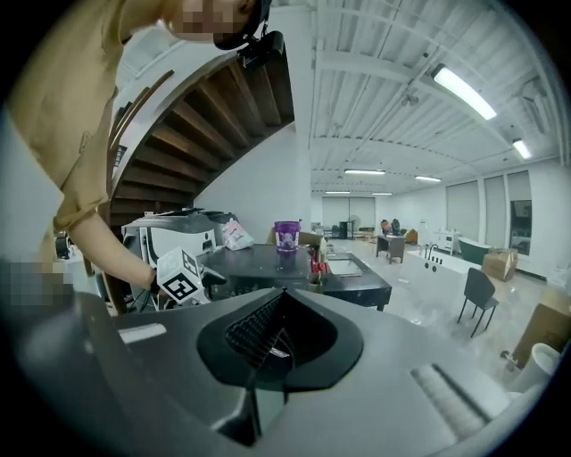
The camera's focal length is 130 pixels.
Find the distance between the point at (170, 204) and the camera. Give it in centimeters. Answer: Around 172.5cm.
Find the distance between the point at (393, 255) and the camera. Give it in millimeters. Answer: Roughly 3125mm from the viewpoint.
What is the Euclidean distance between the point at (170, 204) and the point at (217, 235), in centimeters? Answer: ~124.1cm
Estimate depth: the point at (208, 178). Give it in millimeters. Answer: I'd estimate 1836mm.
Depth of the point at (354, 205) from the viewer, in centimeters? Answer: The depth is 505.2cm.
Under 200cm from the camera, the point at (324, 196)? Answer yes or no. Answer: no
